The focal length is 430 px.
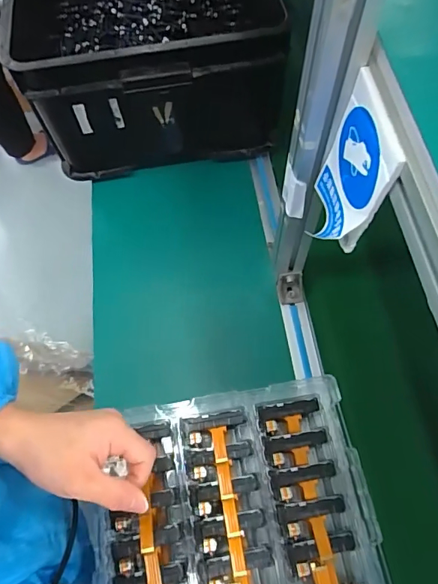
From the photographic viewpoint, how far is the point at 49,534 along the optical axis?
43.3 centimetres

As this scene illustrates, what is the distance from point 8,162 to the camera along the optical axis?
2.097 meters

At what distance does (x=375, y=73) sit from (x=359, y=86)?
0.019 metres

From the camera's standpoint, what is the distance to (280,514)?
16.90 inches

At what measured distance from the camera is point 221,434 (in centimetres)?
46.6

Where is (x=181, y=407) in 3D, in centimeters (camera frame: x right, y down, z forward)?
(-4.2, 12.8, 47.8)

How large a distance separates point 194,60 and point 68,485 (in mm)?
574

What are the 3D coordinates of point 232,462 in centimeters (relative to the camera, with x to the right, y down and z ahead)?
(1.5, 17.9, 45.2)

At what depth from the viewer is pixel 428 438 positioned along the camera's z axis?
2.407 feet

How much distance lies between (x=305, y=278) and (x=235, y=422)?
0.336 metres

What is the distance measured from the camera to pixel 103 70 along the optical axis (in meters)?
0.618

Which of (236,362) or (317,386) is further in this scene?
(236,362)

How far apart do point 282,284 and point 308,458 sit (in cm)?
30.4

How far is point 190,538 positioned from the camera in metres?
0.425

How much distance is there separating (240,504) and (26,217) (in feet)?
6.842

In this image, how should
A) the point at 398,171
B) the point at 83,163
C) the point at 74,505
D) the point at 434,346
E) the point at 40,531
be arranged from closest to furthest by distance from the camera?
the point at 398,171, the point at 40,531, the point at 74,505, the point at 434,346, the point at 83,163

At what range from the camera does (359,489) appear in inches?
18.21

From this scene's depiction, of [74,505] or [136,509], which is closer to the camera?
[136,509]

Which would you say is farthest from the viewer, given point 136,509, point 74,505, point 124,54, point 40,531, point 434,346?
point 434,346

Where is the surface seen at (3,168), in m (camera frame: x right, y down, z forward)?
(-1.064, -0.609, 2.121)

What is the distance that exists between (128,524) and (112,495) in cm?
8.4

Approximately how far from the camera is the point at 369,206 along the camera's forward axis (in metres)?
0.358

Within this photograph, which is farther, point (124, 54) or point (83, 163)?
point (83, 163)
